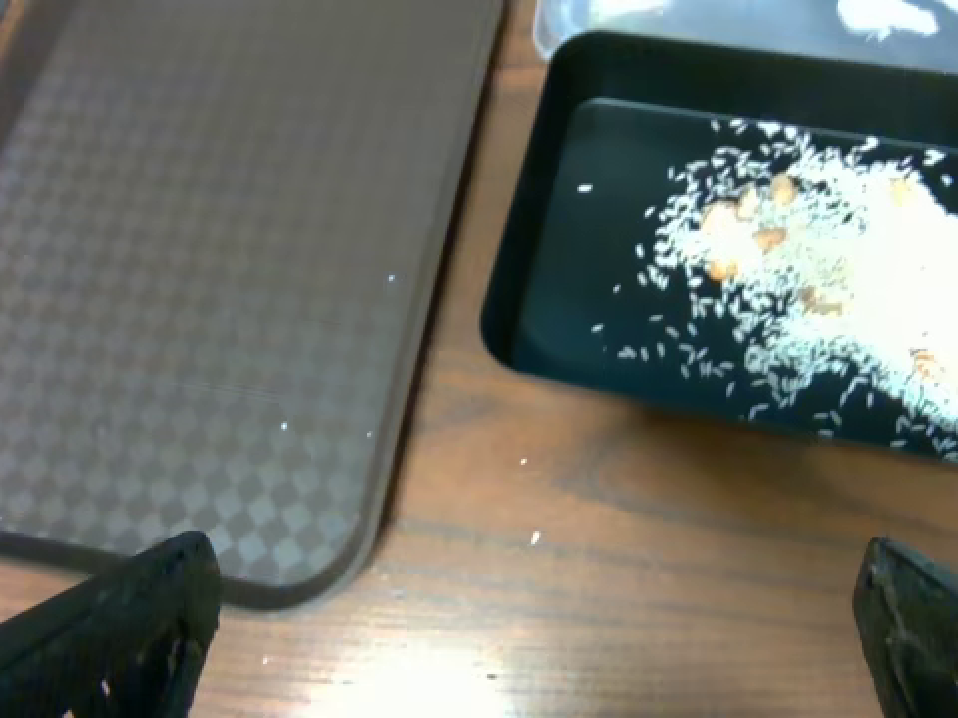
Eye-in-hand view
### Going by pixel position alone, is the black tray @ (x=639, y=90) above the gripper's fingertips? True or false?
True.

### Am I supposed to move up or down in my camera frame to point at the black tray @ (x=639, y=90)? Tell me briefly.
In the gripper's camera frame, the direction toward the black tray @ (x=639, y=90) is up.

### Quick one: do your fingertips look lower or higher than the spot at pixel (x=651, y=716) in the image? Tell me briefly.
The fingertips are higher in the image.

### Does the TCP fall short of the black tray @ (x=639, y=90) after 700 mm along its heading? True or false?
false

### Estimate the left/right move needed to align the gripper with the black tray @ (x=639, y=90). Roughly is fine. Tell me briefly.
Measured left/right from the fingertips, the black tray @ (x=639, y=90) sits 58 mm to the right.

